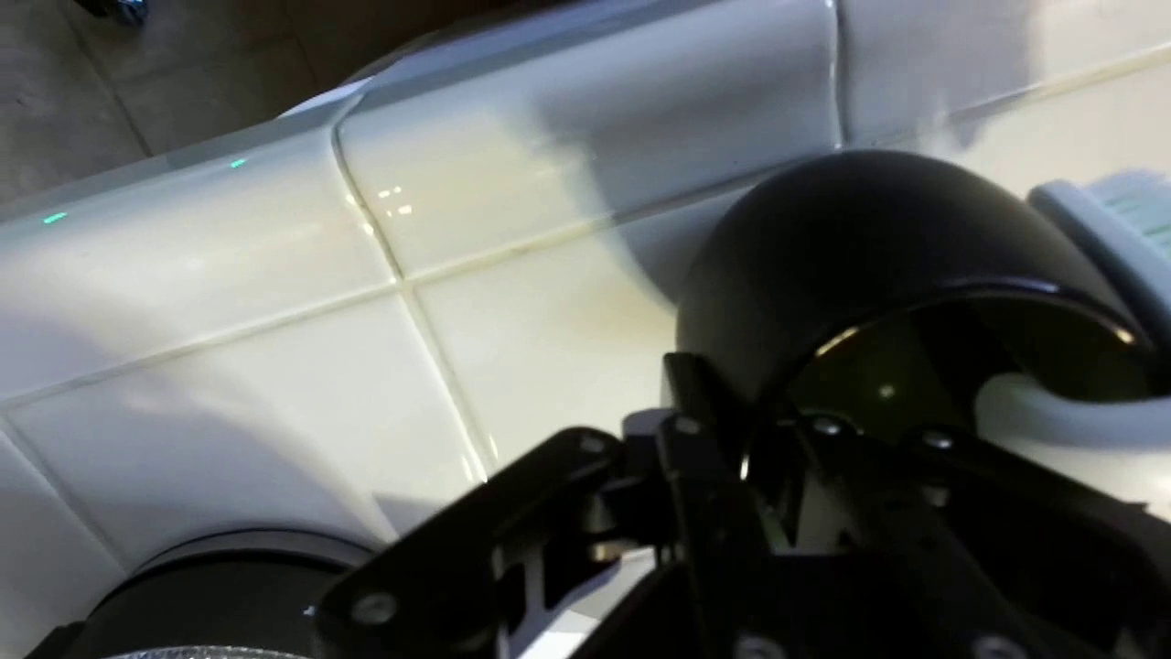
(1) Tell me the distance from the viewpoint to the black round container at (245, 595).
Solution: 236 millimetres
